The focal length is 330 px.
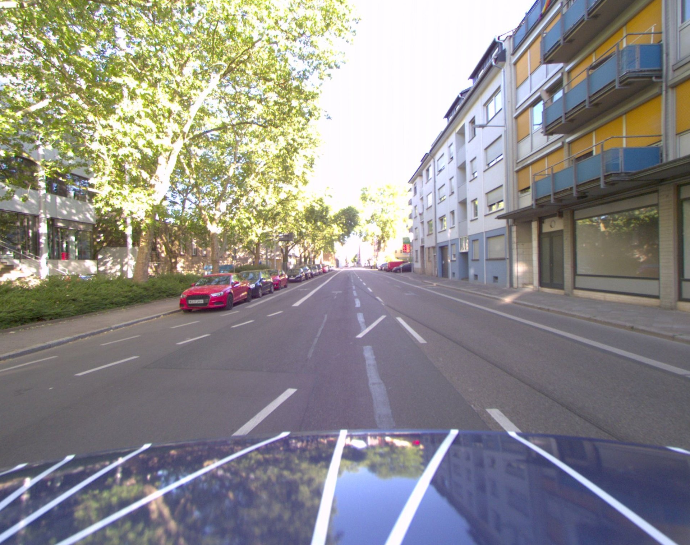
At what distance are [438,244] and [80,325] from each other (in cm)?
2838

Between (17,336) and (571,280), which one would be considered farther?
(571,280)

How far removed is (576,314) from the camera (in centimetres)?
978

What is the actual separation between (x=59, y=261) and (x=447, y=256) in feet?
102

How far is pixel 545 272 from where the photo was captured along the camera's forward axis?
573 inches

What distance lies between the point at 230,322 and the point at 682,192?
13042 mm

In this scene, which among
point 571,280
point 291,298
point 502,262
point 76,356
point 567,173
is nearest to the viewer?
point 76,356

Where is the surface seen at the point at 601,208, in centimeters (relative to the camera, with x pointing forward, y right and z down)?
(1129, 887, -221)

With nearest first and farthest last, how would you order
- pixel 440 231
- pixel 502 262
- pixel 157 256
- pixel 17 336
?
pixel 17 336 < pixel 502 262 < pixel 440 231 < pixel 157 256

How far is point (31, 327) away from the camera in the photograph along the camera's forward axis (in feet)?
29.6

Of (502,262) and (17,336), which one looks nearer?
(17,336)

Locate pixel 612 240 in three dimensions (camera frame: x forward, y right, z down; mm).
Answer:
(12634, 10311, -1251)

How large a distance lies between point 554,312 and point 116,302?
49.9ft

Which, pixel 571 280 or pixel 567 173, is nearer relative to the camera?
pixel 567 173

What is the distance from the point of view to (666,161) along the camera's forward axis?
28.7 ft

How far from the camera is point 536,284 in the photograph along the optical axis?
15.2 meters

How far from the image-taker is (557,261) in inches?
541

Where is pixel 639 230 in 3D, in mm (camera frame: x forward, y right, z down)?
(12608, 11340, -1614)

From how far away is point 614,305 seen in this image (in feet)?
35.5

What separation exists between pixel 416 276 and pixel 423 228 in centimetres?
753

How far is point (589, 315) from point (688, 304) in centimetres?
216

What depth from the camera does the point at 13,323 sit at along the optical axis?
28.0 feet

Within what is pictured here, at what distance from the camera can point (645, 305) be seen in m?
9.73
